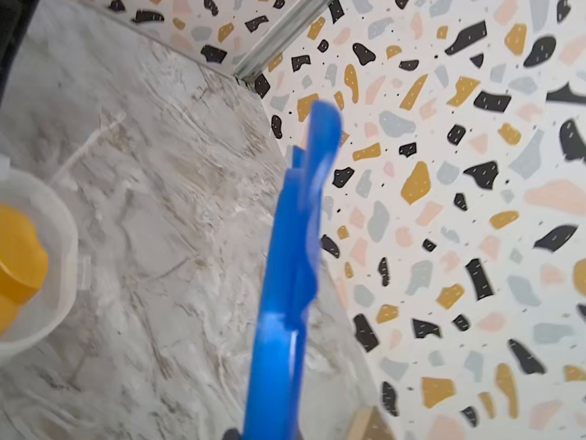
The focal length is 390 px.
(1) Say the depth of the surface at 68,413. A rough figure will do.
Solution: around 26 centimeters
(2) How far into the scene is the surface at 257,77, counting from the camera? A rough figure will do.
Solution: around 81 centimeters
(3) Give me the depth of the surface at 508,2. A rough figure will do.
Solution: around 58 centimeters
